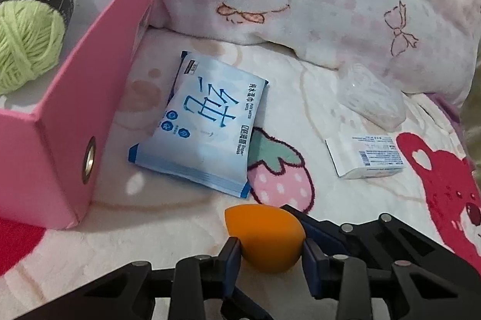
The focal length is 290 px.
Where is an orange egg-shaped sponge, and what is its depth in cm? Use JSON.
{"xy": [270, 235], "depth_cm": 14.7}
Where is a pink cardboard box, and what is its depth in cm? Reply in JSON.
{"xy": [29, 146], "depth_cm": 6.5}
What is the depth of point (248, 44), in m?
0.287
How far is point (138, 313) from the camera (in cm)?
6.9
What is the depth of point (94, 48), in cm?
9.1
